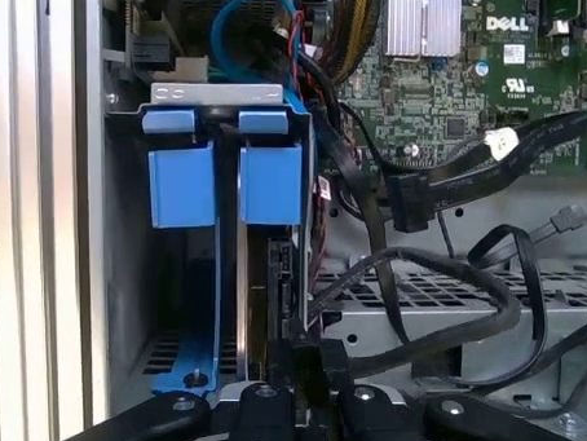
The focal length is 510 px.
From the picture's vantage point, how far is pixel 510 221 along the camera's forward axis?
33.8cm

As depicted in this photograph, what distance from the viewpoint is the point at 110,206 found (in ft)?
0.552

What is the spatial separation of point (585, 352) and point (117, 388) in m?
0.200

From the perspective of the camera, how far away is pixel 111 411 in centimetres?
17.0

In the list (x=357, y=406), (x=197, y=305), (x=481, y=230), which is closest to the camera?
(x=357, y=406)

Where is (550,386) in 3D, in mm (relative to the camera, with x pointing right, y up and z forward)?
(121, -78, 251)

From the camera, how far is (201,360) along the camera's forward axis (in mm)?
232

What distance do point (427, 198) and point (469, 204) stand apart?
0.219 meters

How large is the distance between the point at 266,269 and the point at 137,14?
0.345ft

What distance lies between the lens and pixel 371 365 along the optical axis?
242mm

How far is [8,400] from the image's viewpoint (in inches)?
12.94

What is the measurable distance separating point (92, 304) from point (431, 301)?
167 millimetres

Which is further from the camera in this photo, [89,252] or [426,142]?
[426,142]

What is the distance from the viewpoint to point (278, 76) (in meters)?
0.233

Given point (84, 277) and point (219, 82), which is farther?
point (219, 82)

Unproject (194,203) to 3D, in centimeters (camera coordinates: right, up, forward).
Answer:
(-3.3, 0.6, 17.1)

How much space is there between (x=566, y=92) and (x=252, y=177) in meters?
0.244

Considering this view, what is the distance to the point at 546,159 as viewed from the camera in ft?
1.067

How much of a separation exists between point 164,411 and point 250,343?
0.081 meters

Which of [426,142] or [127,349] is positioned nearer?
[127,349]

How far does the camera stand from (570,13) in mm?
289

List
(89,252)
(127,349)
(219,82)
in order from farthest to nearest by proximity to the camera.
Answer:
(219,82)
(127,349)
(89,252)

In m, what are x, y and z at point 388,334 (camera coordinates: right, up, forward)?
(0.044, -0.053, 0.243)
